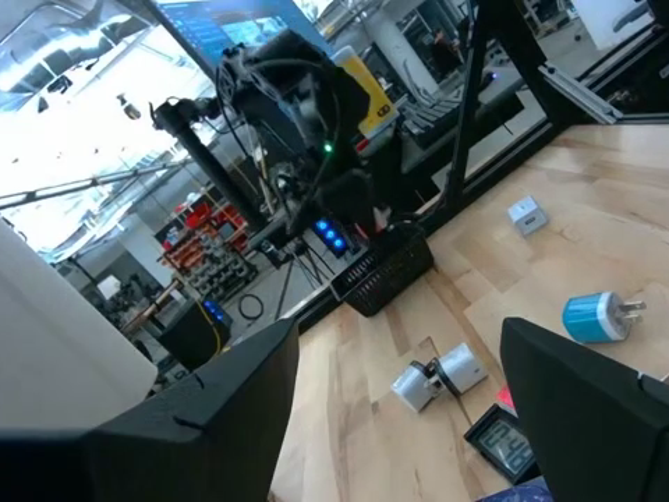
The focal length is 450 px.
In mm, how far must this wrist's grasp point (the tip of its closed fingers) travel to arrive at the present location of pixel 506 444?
228

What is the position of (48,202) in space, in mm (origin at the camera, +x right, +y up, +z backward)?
(-2374, 399, -3874)

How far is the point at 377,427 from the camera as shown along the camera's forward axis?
0.420m

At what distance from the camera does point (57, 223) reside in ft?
12.870

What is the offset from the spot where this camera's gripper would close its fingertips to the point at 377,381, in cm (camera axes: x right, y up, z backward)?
(3.1, -12.2, -38.0)

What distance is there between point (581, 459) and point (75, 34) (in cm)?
435.0

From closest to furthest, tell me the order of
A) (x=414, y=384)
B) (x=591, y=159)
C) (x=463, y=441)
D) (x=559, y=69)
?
(x=463, y=441)
(x=414, y=384)
(x=591, y=159)
(x=559, y=69)

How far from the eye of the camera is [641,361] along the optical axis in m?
0.275

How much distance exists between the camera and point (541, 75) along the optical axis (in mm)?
681

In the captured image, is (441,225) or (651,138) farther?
(441,225)

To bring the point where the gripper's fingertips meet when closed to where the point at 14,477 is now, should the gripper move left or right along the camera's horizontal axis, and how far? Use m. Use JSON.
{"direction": "left", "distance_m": 0.042}

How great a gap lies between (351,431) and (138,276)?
4.055m

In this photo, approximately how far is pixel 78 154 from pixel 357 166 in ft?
12.971

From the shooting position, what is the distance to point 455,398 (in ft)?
1.229

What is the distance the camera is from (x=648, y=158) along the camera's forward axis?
0.464 metres

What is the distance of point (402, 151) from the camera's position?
3.550ft

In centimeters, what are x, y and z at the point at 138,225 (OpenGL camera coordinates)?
(-171.2, 22.6, -406.3)

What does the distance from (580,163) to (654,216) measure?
0.207 meters

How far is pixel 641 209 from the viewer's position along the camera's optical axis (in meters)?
0.402

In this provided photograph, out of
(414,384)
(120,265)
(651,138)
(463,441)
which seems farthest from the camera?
(120,265)

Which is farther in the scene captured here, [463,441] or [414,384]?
[414,384]

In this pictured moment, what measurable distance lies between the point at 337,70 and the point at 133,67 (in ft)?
12.950

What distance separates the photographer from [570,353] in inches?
3.18

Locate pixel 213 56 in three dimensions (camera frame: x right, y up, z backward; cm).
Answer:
(-25.6, 41.6, -98.1)

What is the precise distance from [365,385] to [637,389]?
1.476 ft

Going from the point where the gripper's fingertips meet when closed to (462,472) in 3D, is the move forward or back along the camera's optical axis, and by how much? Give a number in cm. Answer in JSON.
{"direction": "forward", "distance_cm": 19.8}

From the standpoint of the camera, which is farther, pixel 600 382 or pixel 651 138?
pixel 651 138
